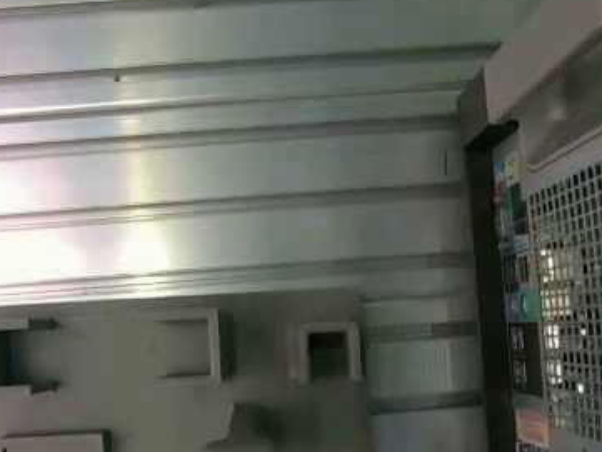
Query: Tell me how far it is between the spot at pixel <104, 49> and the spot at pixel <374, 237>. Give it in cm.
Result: 18.8 cm
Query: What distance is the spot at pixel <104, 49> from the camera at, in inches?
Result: 15.1 in
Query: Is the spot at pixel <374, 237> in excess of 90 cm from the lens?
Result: Nope
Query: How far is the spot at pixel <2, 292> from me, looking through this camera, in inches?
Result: 14.2 in
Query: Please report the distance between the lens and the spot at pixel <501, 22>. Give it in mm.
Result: 400 mm
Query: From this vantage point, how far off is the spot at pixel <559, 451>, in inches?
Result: 11.7 in
